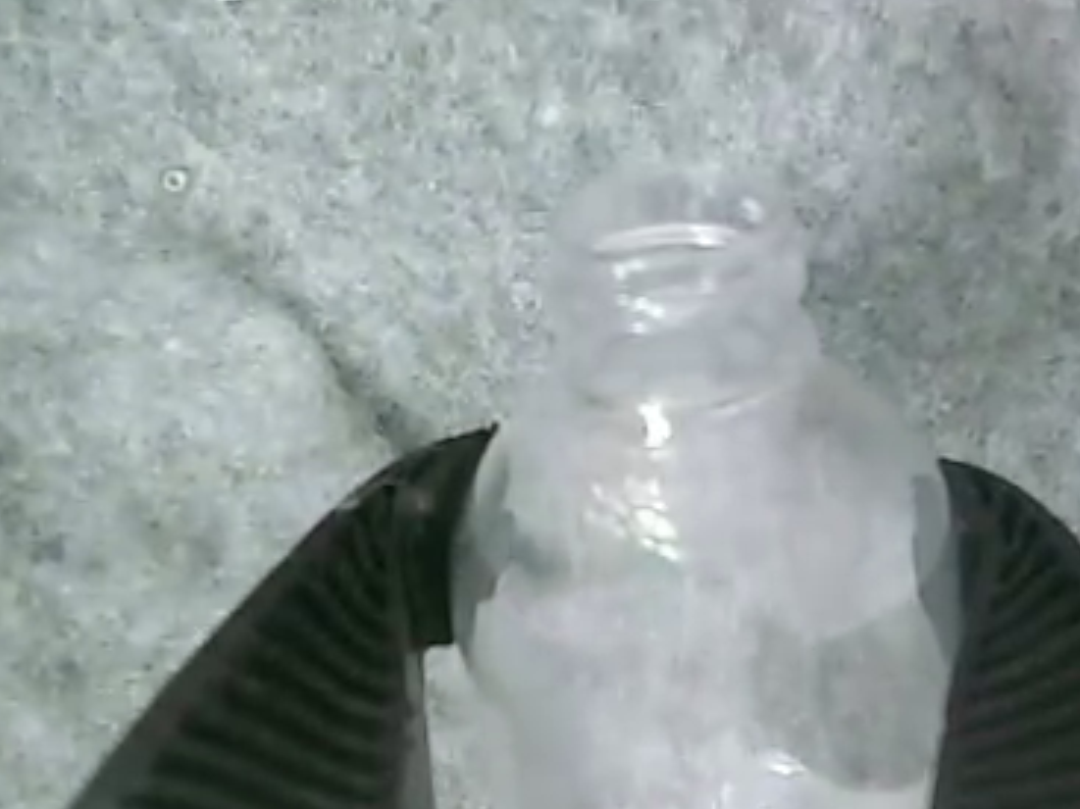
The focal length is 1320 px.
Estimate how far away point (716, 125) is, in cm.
17.0
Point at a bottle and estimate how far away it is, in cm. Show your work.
Pixel: (701, 583)
Edge pixels: (454, 575), (954, 575)
Span in pixels = 954 − 454 = 500 px
Actual span ≈ 4.5 cm
Depth = focal length × actual span / span in pixels = 1320 × 4.5 / 500 = 11.9 cm
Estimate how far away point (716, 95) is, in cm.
16.9
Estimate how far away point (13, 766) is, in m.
0.180
